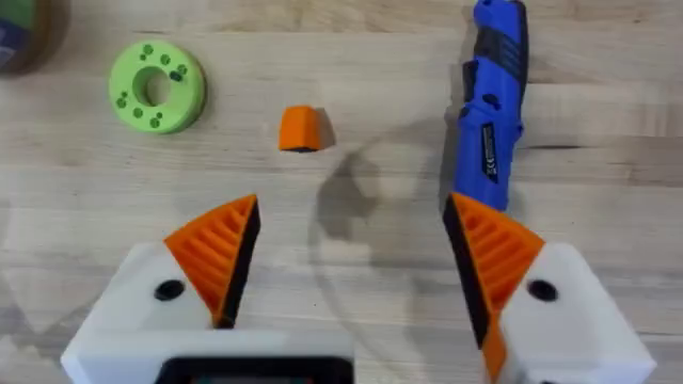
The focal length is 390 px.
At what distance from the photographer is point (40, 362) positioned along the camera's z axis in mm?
421

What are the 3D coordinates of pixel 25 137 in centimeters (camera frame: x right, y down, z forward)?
(-33.3, -5.1, 40.4)

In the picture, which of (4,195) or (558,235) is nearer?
(558,235)

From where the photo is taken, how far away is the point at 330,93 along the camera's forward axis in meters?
0.374

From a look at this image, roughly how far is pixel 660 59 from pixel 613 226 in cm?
15.6

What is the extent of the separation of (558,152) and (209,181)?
1.099ft

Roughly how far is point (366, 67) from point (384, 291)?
217mm

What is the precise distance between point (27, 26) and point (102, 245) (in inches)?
8.62

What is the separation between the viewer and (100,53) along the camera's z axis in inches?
15.39

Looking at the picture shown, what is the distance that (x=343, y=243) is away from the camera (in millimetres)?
383

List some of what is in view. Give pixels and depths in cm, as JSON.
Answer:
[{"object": "green disc", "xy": [157, 86], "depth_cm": 38.4}, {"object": "blue screwdriver", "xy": [496, 96], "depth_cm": 32.6}]

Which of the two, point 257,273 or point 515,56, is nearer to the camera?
point 515,56

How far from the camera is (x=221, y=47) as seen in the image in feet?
1.247

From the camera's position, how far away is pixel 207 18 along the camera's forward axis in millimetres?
380

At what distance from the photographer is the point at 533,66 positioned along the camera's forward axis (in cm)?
35.8

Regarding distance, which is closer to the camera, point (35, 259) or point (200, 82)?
point (200, 82)

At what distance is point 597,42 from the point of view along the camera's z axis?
13.87 inches

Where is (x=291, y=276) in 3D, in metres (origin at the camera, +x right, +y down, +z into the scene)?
(-0.054, 0.090, 0.390)
